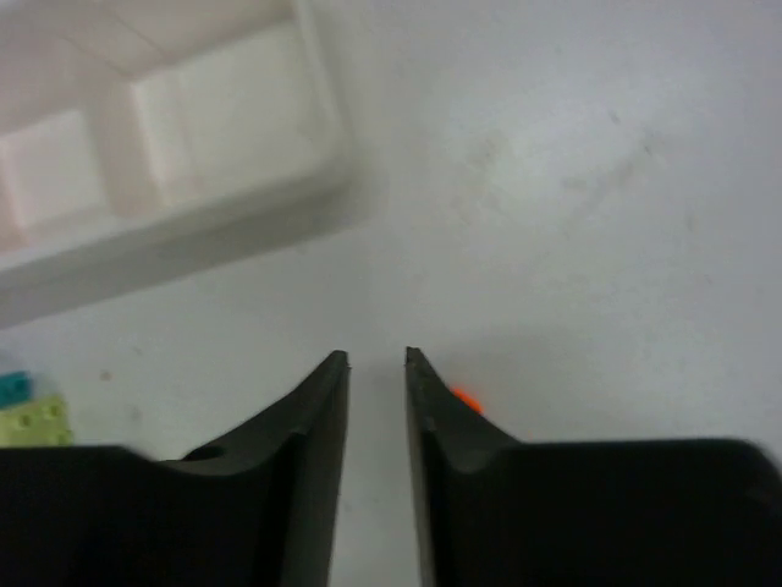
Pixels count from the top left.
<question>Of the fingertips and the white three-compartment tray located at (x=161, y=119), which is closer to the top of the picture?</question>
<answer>the white three-compartment tray located at (x=161, y=119)</answer>
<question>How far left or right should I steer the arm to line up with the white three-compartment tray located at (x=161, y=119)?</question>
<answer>4.2 inches to the left</answer>
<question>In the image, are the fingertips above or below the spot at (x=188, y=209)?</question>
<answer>below</answer>
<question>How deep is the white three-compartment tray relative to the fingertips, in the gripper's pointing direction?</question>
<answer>~5.3 inches</answer>
